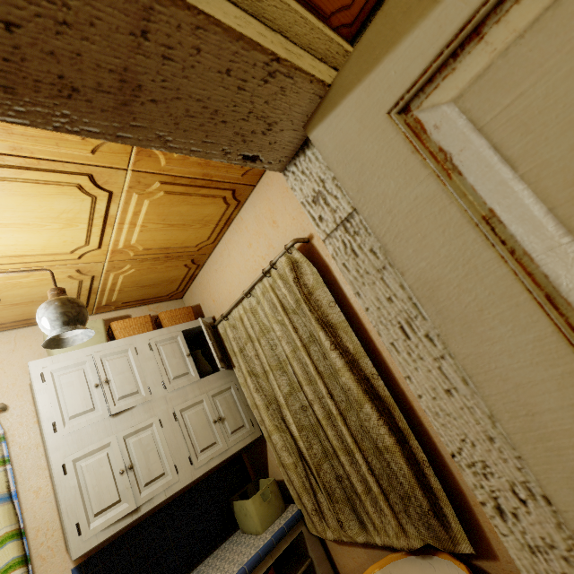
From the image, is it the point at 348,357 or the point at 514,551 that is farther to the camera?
the point at 348,357

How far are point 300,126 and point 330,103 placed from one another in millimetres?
80

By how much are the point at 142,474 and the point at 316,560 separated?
1.33 m

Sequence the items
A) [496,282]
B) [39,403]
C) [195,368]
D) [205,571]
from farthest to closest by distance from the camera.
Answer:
1. [195,368]
2. [205,571]
3. [39,403]
4. [496,282]

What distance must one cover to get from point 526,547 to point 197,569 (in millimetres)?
2365

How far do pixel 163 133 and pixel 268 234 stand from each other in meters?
1.54

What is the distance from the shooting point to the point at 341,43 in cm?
66

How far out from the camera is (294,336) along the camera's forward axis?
1.83 m

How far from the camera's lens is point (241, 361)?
2.31m

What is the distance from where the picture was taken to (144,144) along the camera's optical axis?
0.50 metres

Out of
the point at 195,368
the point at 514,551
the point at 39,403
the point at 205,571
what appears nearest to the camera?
the point at 514,551

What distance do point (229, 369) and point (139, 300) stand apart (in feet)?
3.61

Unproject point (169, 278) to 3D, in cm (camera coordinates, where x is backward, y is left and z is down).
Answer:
(-264, 108, -8)

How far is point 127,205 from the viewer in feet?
5.45

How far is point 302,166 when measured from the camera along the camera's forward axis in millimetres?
691

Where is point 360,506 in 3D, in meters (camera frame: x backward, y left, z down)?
(-1.67, -0.43, 1.28)

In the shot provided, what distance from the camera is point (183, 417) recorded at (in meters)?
2.12

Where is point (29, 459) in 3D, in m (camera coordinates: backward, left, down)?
(-1.90, 1.71, 1.14)

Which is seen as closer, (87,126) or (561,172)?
(561,172)

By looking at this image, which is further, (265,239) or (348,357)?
(265,239)

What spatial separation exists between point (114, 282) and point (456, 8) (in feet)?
8.20

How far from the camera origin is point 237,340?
2.33 meters

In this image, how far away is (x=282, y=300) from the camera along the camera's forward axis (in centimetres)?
187
